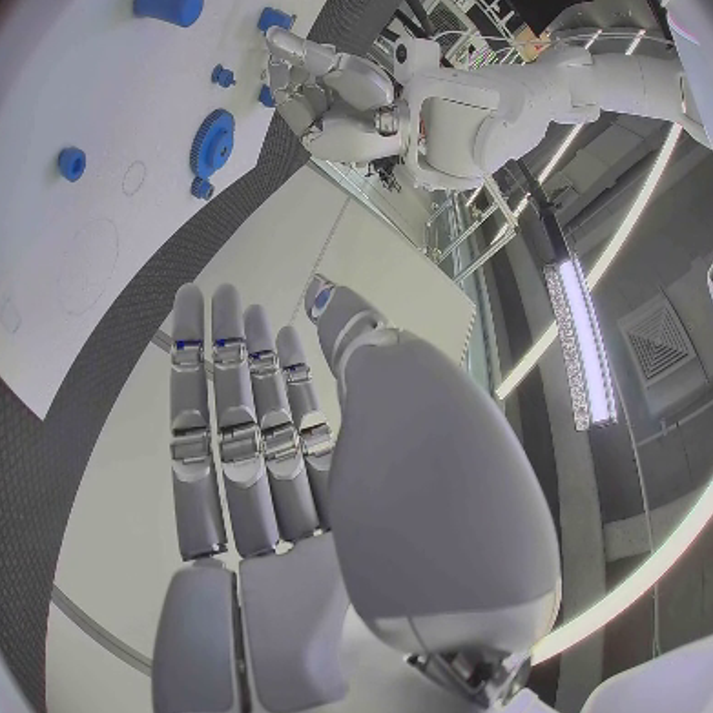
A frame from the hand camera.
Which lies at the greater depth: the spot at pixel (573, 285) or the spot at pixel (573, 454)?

The spot at pixel (573, 454), by depth.

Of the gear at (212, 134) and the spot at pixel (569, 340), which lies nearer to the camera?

The closer one is the gear at (212, 134).

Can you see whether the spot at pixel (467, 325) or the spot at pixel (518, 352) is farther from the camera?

The spot at pixel (518, 352) is deeper.

